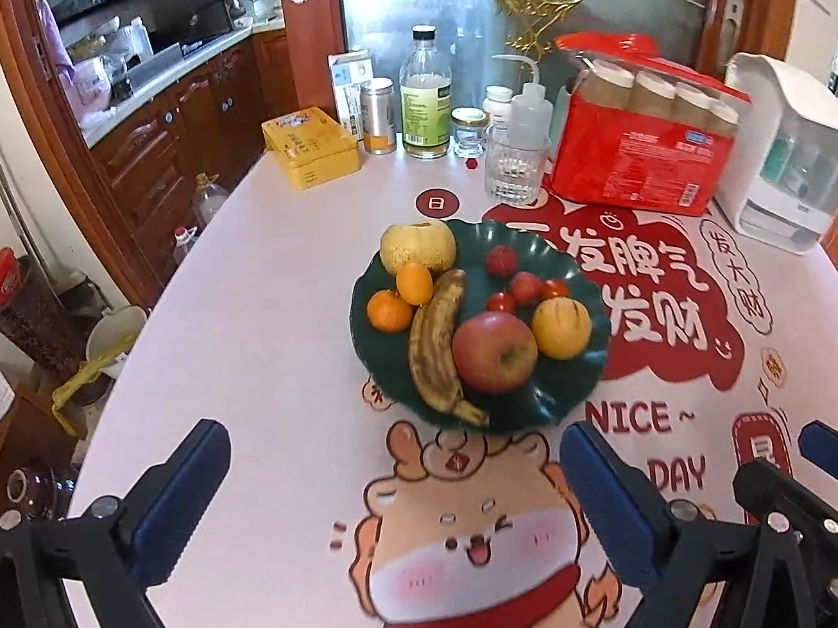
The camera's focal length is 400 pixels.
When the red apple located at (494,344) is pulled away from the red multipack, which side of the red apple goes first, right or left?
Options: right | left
left
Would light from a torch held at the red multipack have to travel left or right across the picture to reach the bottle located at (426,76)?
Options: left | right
left
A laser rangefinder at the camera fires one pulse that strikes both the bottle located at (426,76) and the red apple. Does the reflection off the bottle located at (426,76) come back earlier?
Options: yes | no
no
